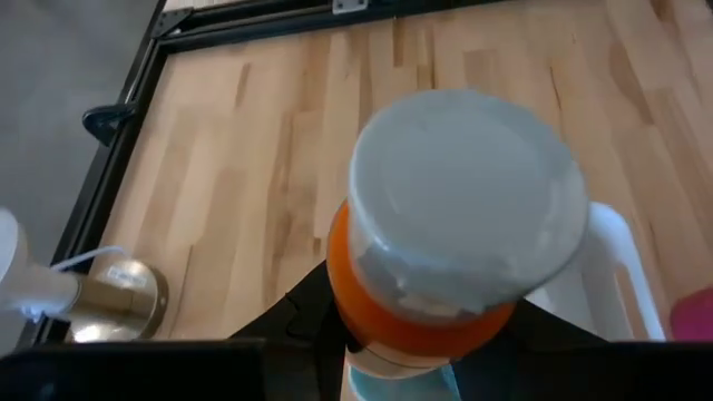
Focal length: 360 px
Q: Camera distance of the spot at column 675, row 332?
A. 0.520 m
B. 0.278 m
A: B
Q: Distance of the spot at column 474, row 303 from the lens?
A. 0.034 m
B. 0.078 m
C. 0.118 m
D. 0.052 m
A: D
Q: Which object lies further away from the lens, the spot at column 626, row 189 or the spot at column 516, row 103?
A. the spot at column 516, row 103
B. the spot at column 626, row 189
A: A
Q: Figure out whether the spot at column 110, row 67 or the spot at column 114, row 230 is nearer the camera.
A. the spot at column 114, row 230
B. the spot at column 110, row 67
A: A
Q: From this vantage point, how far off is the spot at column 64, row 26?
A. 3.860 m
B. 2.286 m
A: B
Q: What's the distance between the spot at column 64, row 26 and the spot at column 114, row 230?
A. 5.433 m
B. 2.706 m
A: B
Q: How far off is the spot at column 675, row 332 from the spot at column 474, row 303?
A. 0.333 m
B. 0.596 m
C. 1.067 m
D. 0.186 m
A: A
